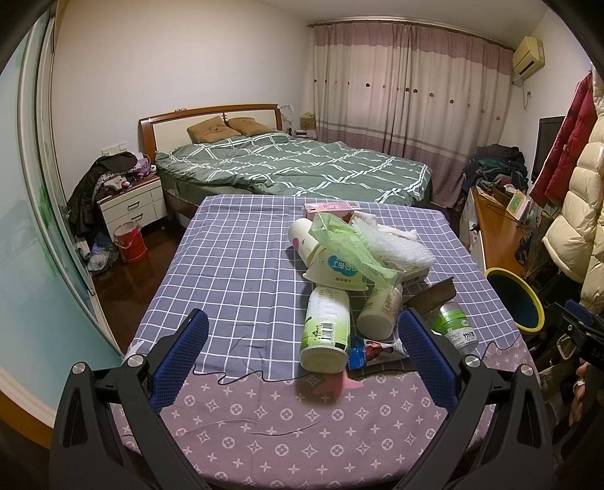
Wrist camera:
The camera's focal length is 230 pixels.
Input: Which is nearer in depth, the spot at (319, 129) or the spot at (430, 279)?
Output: The spot at (430, 279) is nearer.
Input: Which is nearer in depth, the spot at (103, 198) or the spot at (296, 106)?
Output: The spot at (103, 198) is nearer.
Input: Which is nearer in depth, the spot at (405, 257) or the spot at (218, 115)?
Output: The spot at (405, 257) is nearer.
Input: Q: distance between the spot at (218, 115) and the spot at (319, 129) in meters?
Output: The distance is about 1.65 metres.
